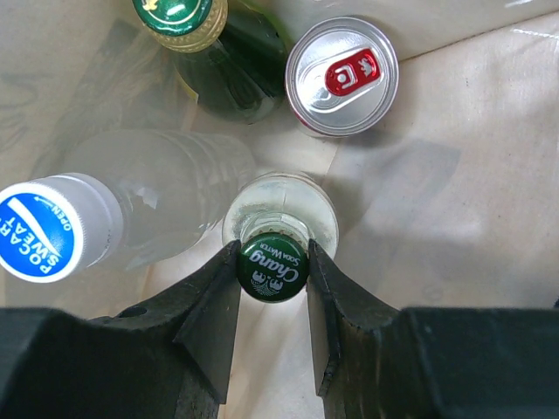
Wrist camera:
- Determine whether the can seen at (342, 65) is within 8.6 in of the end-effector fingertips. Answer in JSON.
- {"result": true}
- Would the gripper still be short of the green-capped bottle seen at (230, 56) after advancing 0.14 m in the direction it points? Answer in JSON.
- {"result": false}
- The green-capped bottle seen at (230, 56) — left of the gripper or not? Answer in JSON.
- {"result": true}
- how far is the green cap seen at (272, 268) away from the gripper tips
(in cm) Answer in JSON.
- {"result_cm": 1.4}
